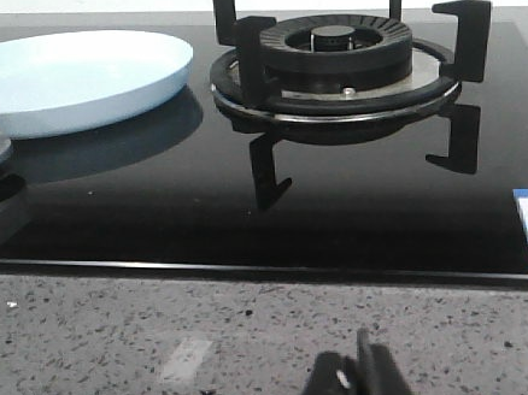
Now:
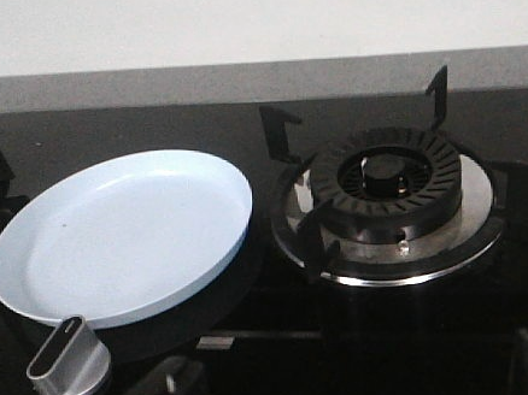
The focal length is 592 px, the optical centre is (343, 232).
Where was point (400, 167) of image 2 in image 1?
[351, 31]
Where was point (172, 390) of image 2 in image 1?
on the gripper
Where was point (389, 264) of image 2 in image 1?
[331, 102]
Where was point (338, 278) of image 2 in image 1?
[276, 116]
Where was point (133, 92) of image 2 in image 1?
[86, 22]
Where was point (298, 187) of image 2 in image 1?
hidden
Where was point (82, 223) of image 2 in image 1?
[8, 81]
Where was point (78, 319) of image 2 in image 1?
out of view
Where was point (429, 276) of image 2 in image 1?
[372, 115]
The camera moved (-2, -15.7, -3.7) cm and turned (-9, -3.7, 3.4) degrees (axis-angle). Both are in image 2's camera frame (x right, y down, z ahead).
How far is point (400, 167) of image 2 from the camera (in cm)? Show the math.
Match in image 1: (351, 31)
Lens distortion: small
With the camera's turn undone = (351, 31) rotated by (9, 3.7, -3.4) degrees = (376, -81)
Disparity in y = -81 - 167 = -248 px
Pixels from centre = -81 - 232 = -313 px
Depth = (focal length * move down - pixels from centre * move ahead) / disparity = (592 * (-15.7) - (-313) * (-3.7)) / (-248) = (-9294.4 - 1158.1) / (-248) = -10452.5 / (-248) = 42.1 cm
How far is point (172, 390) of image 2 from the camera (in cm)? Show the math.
Match in image 1: it moves with the camera, so can't triangulate
Estimated depth ≈ 9.7 cm
